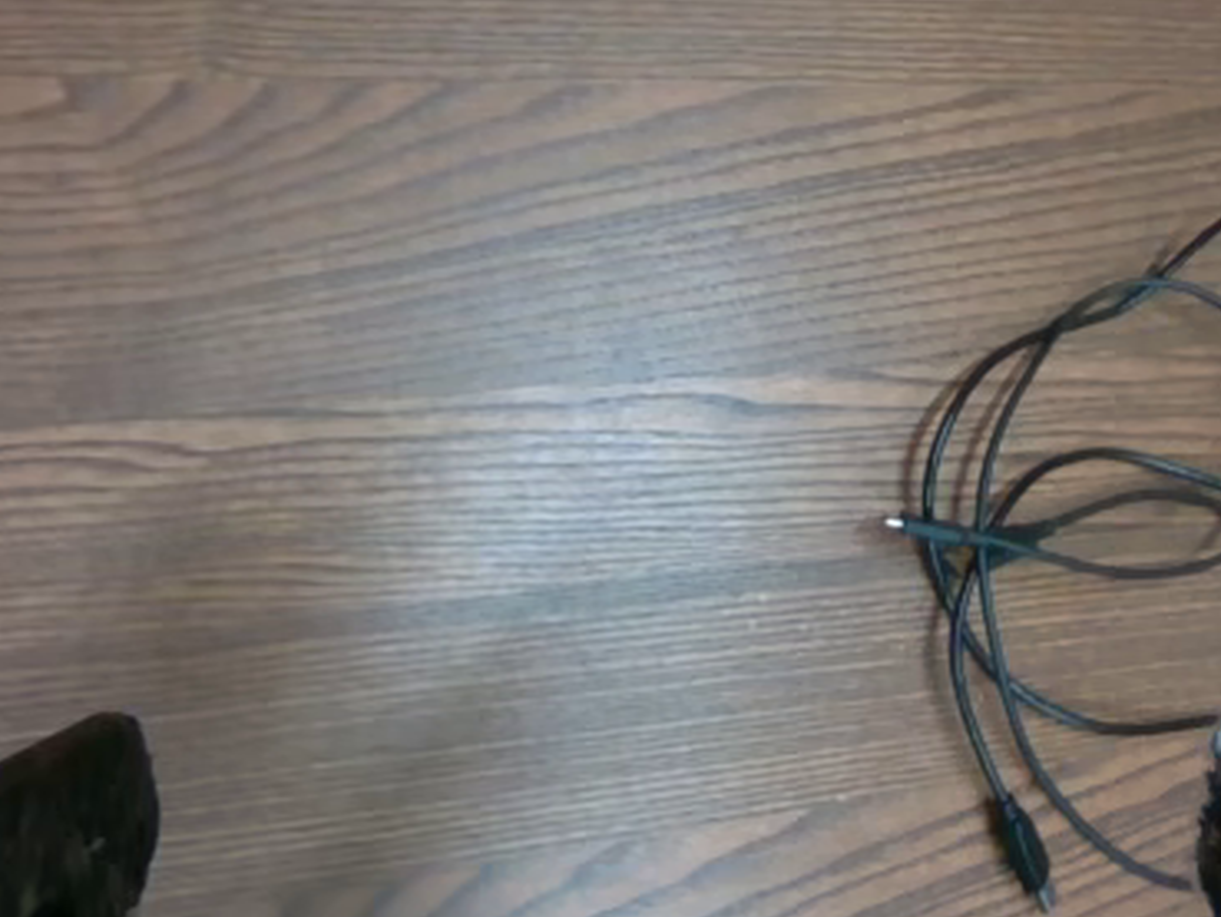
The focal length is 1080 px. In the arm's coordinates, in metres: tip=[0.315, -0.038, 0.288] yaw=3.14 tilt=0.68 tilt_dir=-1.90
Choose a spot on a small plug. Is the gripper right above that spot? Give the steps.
Small plug: at (1010, 819)
Going straight down, the gripper lands at: (476, 642)
Offset right in the picture ≈ 0.204 m
Offset up in the picture ≈ -0.067 m
Picture right, in the arm's axes = (cos(yaw), sin(yaw)) = (cos(3.14), sin(3.14)) = (-1.000, 0.002)
Picture up, in the arm's axes = (-sin(yaw), cos(yaw)) = (-0.002, -1.000)
Move = offset right × picture right + offset up × picture up = 0.204 × (-1.000, 0.002) + (-0.067) × (-0.002, -1.000) = (-0.204, 0.067) m
Goal = tip + move = (0.315, -0.038) + (-0.204, 0.067) = (0.111, 0.029) m
Distance to move = √((-0.204)² + 0.067²) = 0.215 m
Lined up (within 0.02 m)? 0.215 ≥ 0.02, so no
